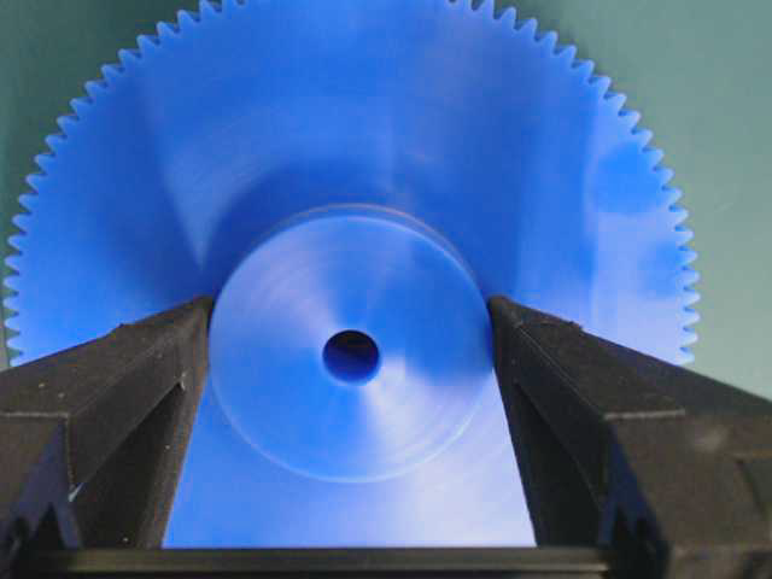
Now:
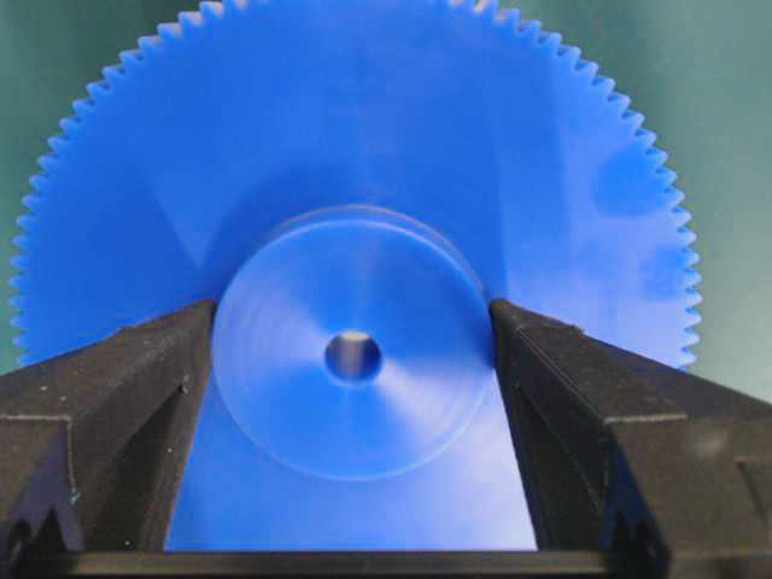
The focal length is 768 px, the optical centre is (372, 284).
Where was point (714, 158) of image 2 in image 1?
out of view
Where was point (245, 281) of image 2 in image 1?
moved
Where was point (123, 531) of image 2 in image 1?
on the gripper
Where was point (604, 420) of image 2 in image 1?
on the gripper
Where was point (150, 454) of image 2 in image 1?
on the gripper
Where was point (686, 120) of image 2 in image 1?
out of view
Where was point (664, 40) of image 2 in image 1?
out of view
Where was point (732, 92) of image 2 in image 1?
out of view
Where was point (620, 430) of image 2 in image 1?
on the gripper
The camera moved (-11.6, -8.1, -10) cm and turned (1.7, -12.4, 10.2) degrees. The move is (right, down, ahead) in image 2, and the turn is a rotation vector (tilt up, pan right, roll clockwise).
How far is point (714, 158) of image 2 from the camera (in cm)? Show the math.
In image 1: out of view, so can't triangulate
Depth by eye ≈ 25.0 cm
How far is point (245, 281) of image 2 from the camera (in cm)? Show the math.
In image 1: it moved, so can't triangulate
Depth by eye ≈ 16.0 cm
